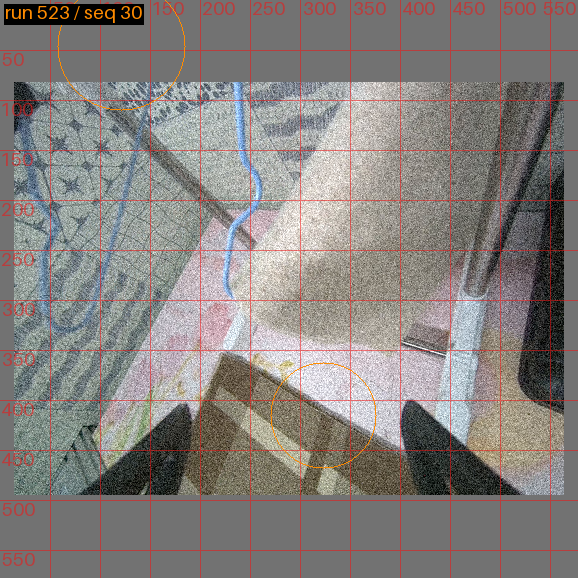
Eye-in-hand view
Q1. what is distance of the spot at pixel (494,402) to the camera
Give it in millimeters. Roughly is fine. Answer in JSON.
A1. {"estimate_mm": 276}

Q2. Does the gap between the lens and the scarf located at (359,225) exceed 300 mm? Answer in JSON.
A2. {"estimate": false}

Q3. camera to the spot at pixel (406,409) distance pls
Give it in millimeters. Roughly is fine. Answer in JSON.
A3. {"estimate_mm": 92}

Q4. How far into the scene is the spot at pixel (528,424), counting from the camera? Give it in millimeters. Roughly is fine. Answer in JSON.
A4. {"estimate_mm": 256}

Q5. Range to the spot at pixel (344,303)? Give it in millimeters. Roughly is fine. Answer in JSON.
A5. {"estimate_mm": 185}

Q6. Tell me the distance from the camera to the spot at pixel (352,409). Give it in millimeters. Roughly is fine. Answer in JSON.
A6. {"estimate_mm": 351}

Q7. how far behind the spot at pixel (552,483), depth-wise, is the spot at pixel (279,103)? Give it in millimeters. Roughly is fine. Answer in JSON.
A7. {"estimate_mm": 165}

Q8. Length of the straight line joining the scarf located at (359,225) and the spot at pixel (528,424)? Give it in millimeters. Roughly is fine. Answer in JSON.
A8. {"estimate_mm": 307}

